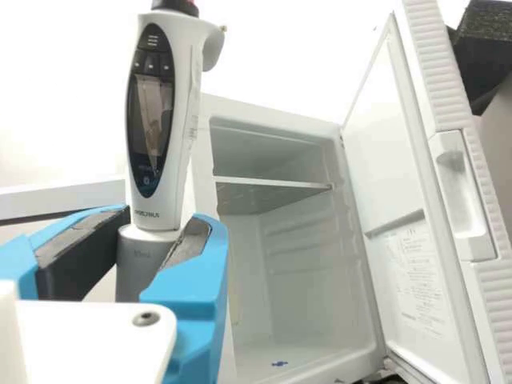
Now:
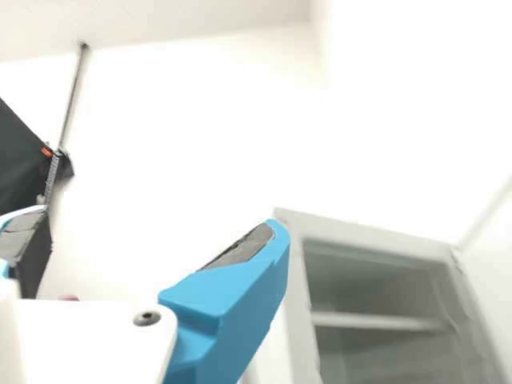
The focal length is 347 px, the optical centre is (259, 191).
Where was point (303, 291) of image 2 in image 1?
[208, 195]
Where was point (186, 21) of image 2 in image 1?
out of view
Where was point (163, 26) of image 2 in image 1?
out of view
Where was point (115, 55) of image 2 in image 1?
out of view
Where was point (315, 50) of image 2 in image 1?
out of view
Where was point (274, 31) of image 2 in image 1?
out of view
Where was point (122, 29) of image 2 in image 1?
out of view
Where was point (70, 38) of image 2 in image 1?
out of view
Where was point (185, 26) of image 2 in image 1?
out of view
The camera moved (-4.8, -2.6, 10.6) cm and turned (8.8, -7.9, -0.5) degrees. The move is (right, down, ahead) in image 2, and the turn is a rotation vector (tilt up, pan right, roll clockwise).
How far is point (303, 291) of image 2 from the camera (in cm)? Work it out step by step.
Same point in image 1: (208, 195)
Lens distortion: small
Without the rotation = (208, 195) rotated by (-8.8, 7.9, 0.5) degrees = (256, 248)
Disparity in x = 256 - 303 = -47 px
Pixels from centre = 256 - 259 = -3 px
Depth = (focal length * move right - pixels from centre * move ahead) / disparity = (347 * (-4.8) - (-3) * 10.6) / (-47) = (-1665.6 - (-31.8)) / (-47) = -1633.8 / (-47) = 34.8 cm
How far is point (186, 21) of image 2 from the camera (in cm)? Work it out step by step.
Same point in image 1: out of view, so can't triangulate
Estimated depth: about 73.1 cm
